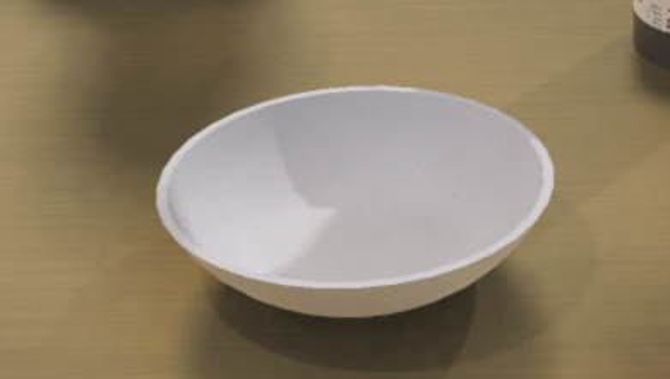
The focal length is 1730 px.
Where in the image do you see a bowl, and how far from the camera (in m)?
(355, 198), 0.559 m

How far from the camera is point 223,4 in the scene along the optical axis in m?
0.705

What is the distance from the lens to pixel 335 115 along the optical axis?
0.568m

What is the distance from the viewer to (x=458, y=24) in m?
0.676

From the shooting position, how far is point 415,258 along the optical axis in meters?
0.527

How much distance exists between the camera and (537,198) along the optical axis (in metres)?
0.507

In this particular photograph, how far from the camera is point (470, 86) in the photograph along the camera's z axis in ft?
2.068

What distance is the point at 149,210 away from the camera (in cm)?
56.9

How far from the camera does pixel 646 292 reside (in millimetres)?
510
